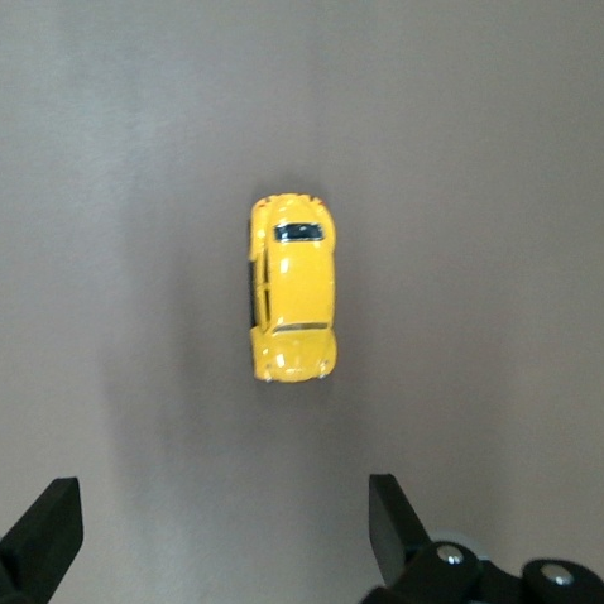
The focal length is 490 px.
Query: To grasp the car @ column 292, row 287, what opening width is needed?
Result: 5 centimeters
